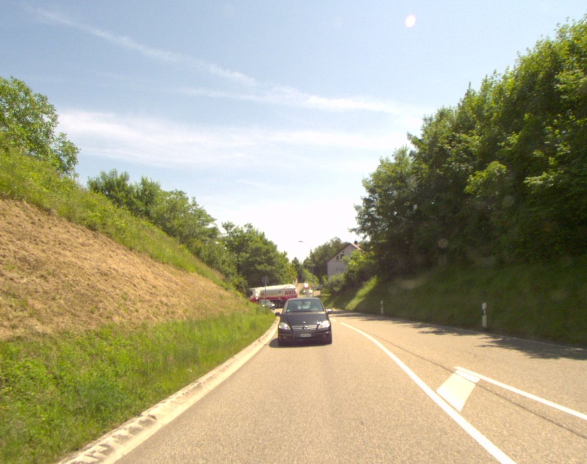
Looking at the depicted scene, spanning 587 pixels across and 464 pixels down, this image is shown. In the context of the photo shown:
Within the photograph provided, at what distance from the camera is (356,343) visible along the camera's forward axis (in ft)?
45.4

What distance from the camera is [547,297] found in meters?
15.3

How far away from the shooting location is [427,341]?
13.6m

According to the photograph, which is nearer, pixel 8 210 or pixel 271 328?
pixel 8 210

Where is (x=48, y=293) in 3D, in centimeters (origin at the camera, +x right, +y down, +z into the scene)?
(-443, 113, 755)

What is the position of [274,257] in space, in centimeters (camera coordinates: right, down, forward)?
(-351, 497, 7669)

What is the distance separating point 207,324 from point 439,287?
16373 millimetres

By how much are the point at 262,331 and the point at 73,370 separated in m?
12.3

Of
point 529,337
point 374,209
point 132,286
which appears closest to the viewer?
point 132,286

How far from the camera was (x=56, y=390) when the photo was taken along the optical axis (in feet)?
16.5

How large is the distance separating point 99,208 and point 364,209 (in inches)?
987

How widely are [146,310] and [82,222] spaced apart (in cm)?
431

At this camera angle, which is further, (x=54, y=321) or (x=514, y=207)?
(x=514, y=207)

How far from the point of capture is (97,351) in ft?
22.0

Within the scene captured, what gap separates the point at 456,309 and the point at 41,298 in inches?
740

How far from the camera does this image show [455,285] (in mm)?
23012

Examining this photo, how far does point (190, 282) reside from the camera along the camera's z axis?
2198cm

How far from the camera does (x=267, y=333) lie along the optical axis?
17370mm

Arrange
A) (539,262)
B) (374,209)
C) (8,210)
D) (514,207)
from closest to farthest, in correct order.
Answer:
(8,210) < (539,262) < (514,207) < (374,209)

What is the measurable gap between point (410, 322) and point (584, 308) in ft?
32.1

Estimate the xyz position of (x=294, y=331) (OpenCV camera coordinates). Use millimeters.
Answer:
(34, 3171, 12845)

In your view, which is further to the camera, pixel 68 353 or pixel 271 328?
pixel 271 328

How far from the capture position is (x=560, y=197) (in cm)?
1510
